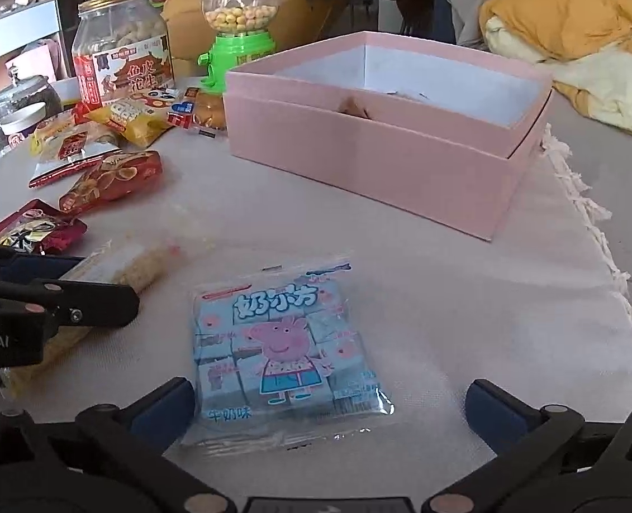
Input: How far do you reckon the surface at (616, 401) is from the blue snack packet at (286, 354), in cm? Roughly is fine. Just the number.
Output: 14
Input: Is the camera more than 40 centimetres away from the pink box at (379, 158)? Yes or no?
Output: No
Input: Please verify whether the lens is less than 60 centimetres from the tall peanut jar at (124, 49). Yes or no?
Output: Yes
